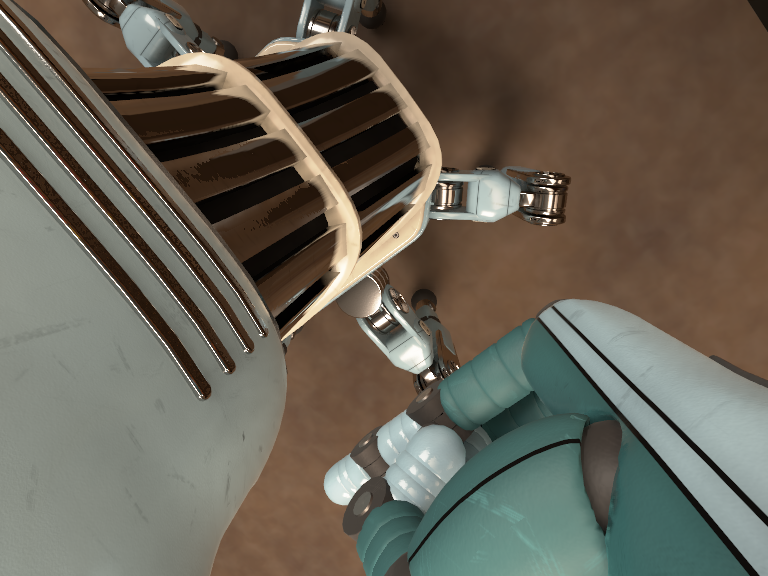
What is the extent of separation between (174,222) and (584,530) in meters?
0.18

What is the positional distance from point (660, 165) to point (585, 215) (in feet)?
0.44

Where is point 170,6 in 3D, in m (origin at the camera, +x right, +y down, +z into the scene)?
(-0.300, -0.396, 0.741)

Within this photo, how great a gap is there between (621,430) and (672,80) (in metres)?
0.91

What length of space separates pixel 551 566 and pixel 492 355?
5.7 centimetres

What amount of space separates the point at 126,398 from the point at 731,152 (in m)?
0.95

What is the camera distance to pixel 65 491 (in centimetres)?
11.2

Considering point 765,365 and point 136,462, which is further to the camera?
point 765,365

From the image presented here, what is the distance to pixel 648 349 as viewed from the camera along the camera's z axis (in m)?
0.09

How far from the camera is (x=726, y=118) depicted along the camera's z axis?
0.81 metres

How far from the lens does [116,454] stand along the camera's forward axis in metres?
0.13

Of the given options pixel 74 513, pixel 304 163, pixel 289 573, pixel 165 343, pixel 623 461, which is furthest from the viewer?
pixel 289 573

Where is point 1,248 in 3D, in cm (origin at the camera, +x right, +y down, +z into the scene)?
(-9.6, -1.0, 13.2)

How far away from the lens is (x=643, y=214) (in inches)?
34.48

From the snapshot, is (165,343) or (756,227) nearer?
(165,343)

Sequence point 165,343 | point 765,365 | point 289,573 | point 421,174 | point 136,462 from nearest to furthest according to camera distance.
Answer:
point 136,462 → point 165,343 → point 421,174 → point 765,365 → point 289,573

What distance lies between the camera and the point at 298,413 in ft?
3.64

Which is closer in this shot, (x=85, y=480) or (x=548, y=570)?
(x=548, y=570)

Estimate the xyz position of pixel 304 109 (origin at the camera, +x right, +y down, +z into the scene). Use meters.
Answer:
(-0.076, -0.170, 0.501)

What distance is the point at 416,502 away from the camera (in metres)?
0.11

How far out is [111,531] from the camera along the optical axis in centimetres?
11.7

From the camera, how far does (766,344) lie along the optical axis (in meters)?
0.91

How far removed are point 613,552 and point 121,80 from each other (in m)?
0.36
